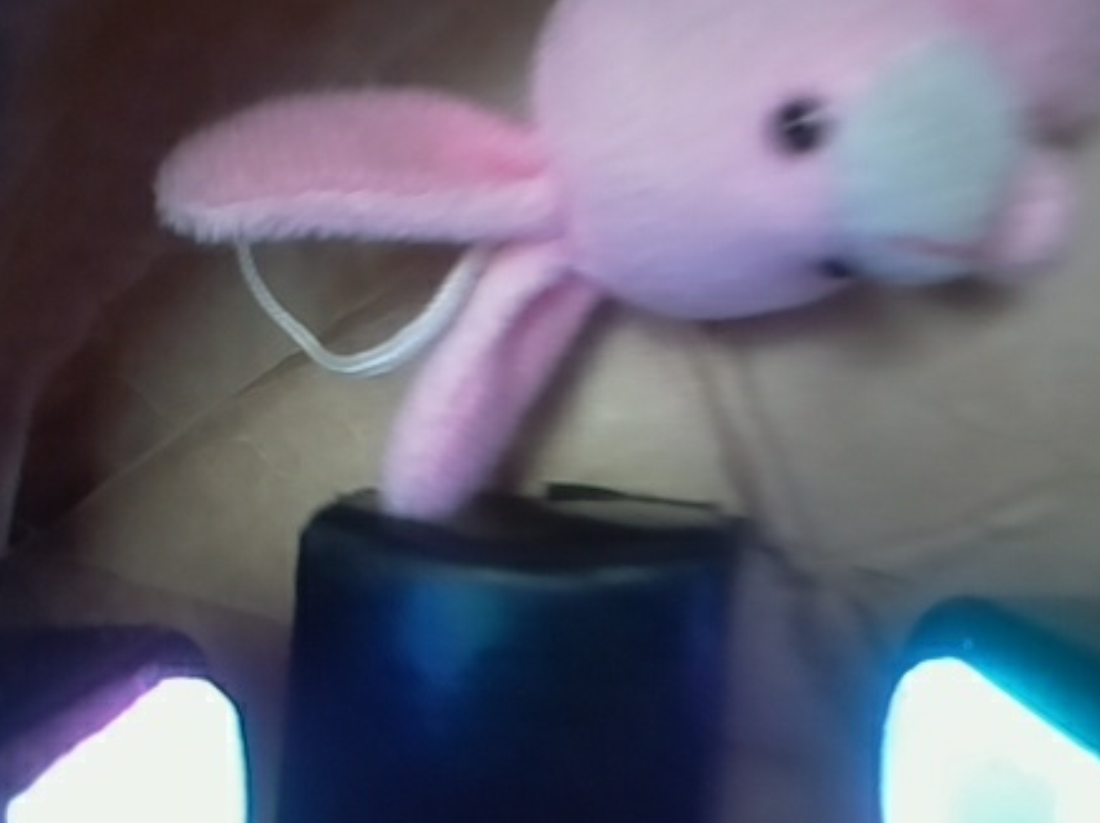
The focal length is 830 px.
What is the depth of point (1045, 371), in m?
0.087
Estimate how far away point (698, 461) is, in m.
0.093
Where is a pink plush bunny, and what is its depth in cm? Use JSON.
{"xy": [819, 106], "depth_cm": 6.0}
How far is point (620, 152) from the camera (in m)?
0.065
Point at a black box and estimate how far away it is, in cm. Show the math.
Pixel: (497, 746)
Opposite edges: (286, 716), (712, 753)
Apparent size = √((712 − 286)² + (753 − 716)²) = 428 px
Real size ≈ 3.9 cm
Distance from the camera = focal length × real size / apparent size = 830 × 3.9 / 428 = 7.6 cm
